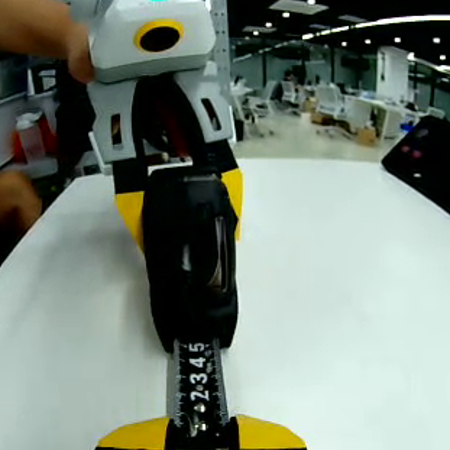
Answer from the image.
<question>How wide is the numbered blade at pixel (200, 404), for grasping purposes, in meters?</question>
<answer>Roughly 0.021 m.</answer>
